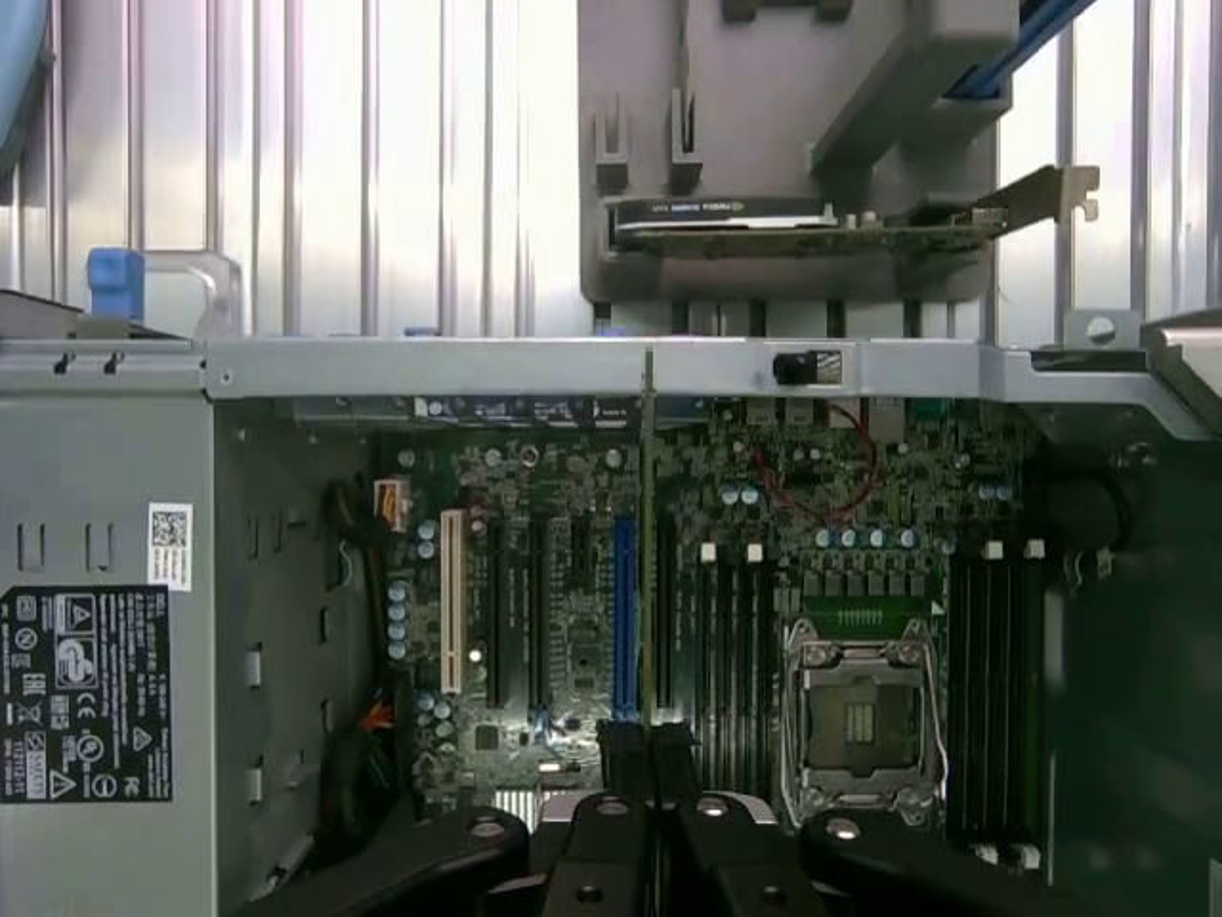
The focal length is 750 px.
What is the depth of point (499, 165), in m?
0.381
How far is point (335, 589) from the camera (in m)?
0.318
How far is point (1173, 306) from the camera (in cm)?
38.8
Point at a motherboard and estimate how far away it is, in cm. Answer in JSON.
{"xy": [816, 625], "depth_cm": 36.5}
